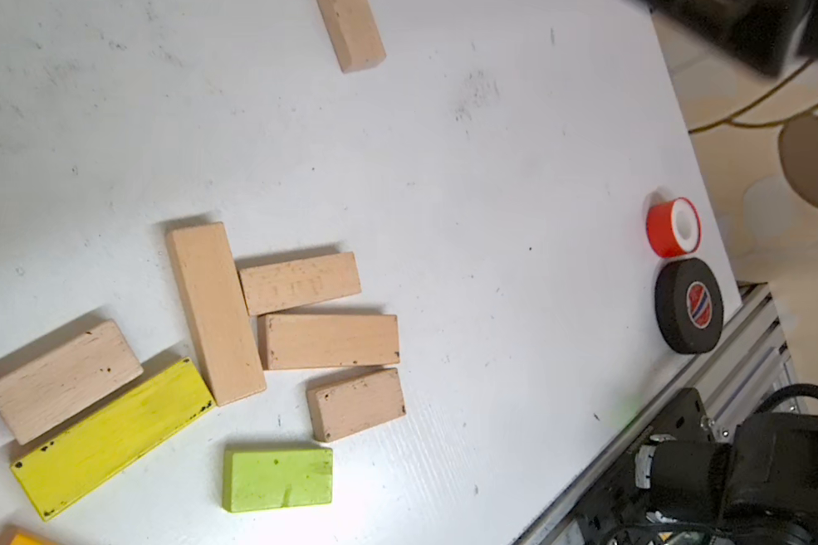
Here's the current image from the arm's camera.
> How far does the camera sit from the green block near x=273, y=478? Answer in centimeters. No need to be exact.
30 centimetres
> What's the grasp width for the yellow plank near x=62, y=470? Answer in centimeters. No need to be exact.
3 centimetres
> How far does the green block near x=273, y=478 sit from the yellow plank near x=62, y=470? Answer in centimeters. No need to be exact.
10 centimetres
